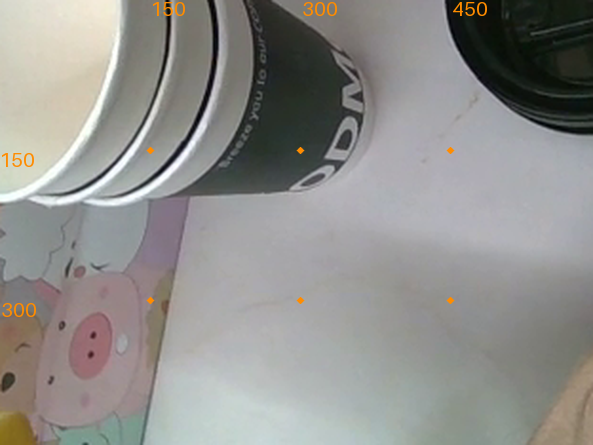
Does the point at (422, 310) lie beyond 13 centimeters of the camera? yes
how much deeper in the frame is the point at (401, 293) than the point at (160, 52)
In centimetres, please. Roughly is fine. approximately 10 centimeters
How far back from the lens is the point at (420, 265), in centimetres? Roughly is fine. approximately 29 centimeters
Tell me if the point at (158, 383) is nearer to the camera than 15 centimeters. no
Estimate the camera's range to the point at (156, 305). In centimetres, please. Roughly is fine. approximately 36 centimeters
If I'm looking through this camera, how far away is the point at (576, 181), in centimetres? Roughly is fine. approximately 26 centimeters
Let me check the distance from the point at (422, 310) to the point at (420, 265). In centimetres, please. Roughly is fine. approximately 2 centimeters
